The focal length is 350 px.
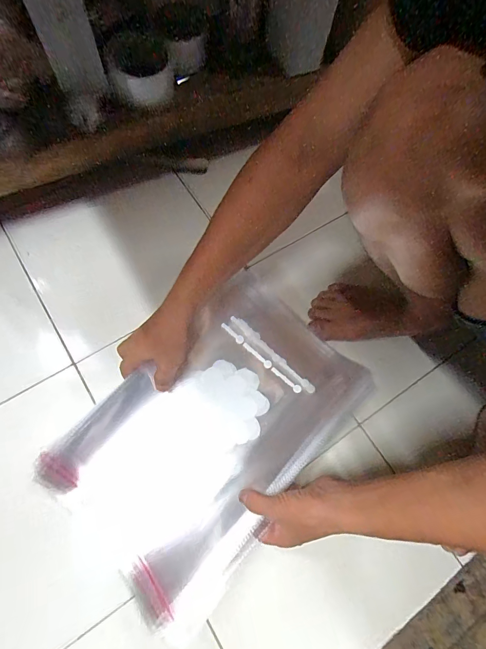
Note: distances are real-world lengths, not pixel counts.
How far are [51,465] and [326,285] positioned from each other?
1.553 feet

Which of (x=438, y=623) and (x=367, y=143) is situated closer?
(x=367, y=143)

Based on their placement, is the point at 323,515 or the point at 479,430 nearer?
the point at 323,515

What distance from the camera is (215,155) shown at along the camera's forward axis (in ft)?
2.131

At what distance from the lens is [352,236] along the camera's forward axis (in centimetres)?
60.9

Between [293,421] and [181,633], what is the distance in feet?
0.855

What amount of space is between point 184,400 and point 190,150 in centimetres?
44.1

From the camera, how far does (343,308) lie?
548 millimetres

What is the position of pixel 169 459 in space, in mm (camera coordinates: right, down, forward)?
(-97, 178, 455)

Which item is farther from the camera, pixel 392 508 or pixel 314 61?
pixel 314 61

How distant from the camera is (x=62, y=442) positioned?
1.437ft

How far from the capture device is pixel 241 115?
1.977 feet

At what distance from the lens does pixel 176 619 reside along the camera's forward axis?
1.212 feet

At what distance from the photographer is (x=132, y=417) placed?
0.466 m

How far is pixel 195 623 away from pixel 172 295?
1.171 feet

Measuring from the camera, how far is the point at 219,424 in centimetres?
48.1

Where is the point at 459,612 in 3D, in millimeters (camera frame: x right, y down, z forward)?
(273, 364, 436)

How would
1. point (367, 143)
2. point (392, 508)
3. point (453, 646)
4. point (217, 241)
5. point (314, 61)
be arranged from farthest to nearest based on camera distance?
point (314, 61)
point (453, 646)
point (217, 241)
point (392, 508)
point (367, 143)

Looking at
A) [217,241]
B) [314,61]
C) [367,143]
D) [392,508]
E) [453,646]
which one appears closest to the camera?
[367,143]

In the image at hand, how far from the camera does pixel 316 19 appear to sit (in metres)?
0.504

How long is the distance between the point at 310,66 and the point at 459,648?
2.814 feet

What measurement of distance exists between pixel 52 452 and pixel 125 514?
12.0cm

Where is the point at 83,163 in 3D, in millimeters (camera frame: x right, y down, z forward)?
(-254, -255, 549)
